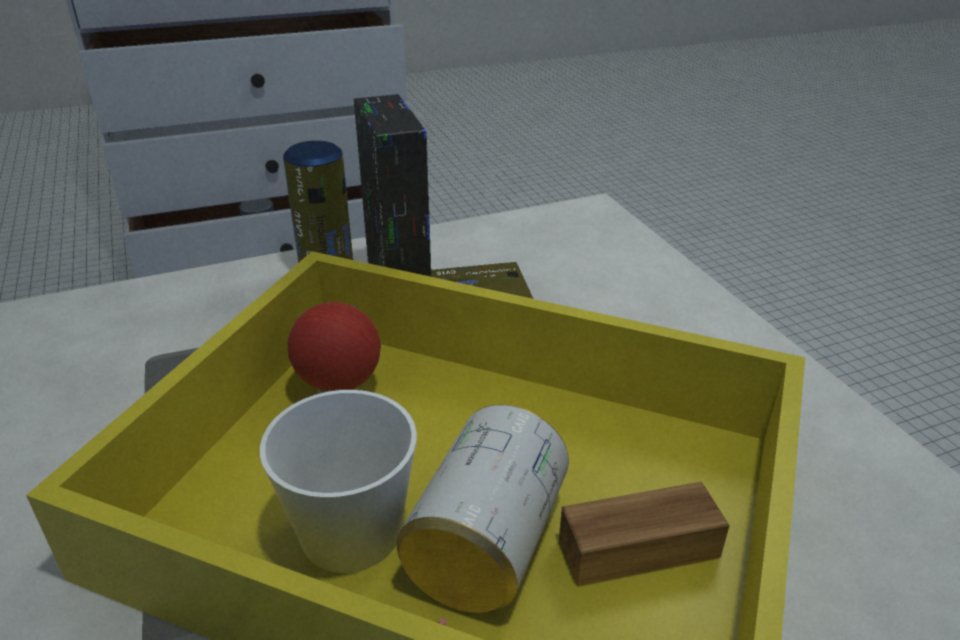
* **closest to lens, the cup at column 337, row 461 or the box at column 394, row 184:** The cup.
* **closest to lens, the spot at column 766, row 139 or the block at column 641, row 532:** The block at column 641, row 532.
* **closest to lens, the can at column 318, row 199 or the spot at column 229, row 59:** The can at column 318, row 199.
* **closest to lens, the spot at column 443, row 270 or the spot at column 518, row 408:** The spot at column 518, row 408.
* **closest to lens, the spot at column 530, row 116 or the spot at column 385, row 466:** The spot at column 385, row 466.
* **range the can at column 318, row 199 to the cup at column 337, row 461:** 27.8 cm.
